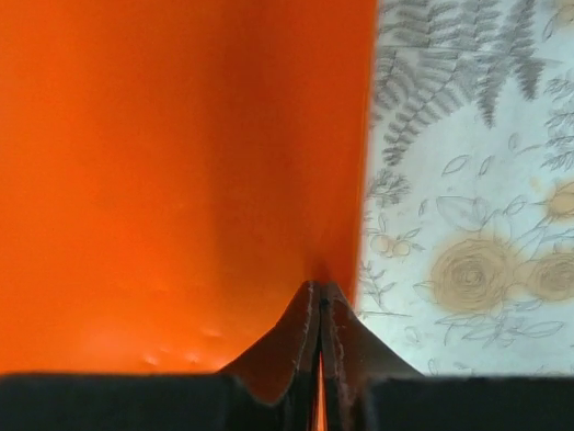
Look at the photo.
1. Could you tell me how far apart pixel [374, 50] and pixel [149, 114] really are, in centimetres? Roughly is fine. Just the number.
10
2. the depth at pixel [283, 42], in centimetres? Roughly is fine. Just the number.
19
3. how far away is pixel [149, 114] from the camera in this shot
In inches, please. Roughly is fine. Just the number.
8
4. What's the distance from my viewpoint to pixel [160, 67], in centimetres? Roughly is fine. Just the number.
19
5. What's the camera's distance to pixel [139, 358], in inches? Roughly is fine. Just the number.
9
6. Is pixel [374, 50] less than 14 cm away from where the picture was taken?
No
